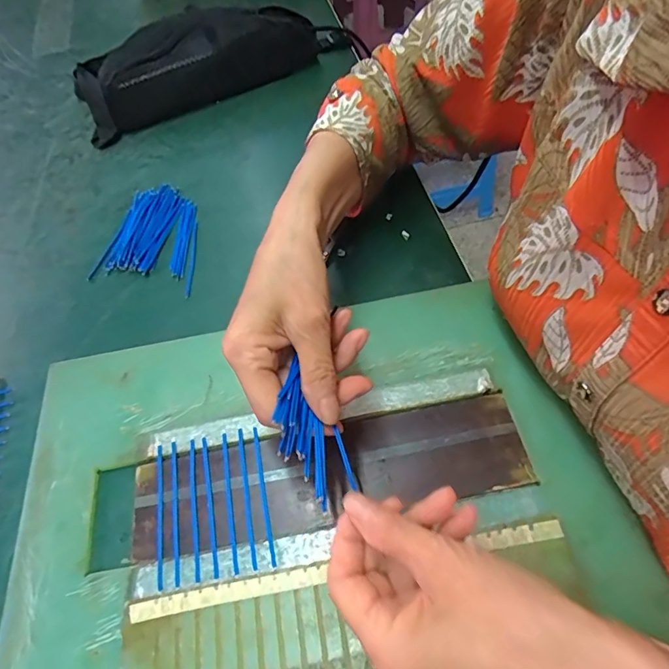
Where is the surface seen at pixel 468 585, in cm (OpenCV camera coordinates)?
(5.6, 10.4, 18.9)

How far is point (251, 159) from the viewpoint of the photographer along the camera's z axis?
0.529m

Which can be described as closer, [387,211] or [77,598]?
[77,598]

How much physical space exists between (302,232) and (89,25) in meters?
0.718

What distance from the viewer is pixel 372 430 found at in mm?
327

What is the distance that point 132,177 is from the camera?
505mm

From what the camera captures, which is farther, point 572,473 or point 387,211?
point 387,211

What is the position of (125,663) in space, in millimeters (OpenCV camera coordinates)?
(-119, 188, 259)

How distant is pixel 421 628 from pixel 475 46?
33.6 centimetres

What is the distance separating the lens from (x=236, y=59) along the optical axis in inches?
21.15

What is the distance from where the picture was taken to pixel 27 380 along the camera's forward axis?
375 millimetres

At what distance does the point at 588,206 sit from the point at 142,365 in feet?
1.087

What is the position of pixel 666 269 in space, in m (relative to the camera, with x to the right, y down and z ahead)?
(0.152, -0.030, 0.209)

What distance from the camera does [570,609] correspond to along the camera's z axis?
178mm

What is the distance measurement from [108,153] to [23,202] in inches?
4.18

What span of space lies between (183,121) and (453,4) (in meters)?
0.362

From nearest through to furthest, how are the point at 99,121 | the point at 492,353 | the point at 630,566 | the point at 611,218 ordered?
the point at 611,218 → the point at 630,566 → the point at 492,353 → the point at 99,121

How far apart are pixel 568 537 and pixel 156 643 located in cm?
25.3

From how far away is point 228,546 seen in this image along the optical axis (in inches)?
11.55

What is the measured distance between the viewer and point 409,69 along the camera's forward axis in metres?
0.349

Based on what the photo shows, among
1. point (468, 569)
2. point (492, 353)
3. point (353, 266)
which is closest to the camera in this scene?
point (468, 569)

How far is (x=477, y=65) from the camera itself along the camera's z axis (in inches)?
12.20

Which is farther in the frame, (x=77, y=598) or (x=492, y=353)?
(x=492, y=353)
